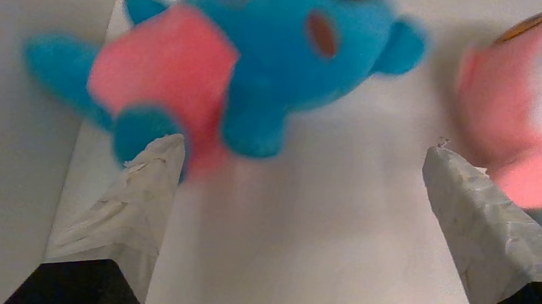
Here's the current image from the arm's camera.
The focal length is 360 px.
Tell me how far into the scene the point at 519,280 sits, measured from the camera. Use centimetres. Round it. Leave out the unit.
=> 8
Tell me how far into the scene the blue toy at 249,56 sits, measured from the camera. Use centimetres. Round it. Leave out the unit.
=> 17
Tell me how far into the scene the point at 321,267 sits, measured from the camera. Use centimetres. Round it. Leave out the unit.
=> 20
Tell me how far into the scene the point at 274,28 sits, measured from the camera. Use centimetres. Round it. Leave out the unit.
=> 16
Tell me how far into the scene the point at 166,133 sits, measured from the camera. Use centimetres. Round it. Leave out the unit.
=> 15
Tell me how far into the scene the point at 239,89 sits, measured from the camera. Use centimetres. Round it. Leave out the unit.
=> 17
